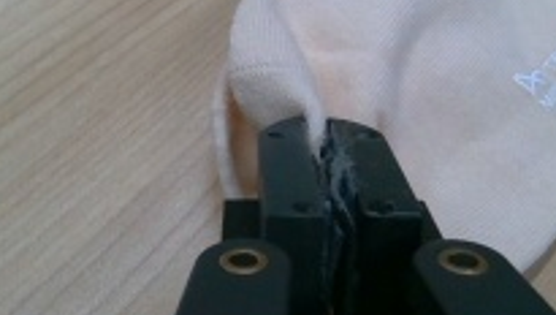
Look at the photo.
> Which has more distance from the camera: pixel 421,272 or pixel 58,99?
Pixel 58,99
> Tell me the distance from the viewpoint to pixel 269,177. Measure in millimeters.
87 millimetres
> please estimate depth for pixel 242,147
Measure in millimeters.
122 millimetres
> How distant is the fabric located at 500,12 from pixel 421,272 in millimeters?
91 millimetres
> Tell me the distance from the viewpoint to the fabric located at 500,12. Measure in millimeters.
140 millimetres
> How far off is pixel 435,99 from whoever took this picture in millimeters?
122 millimetres
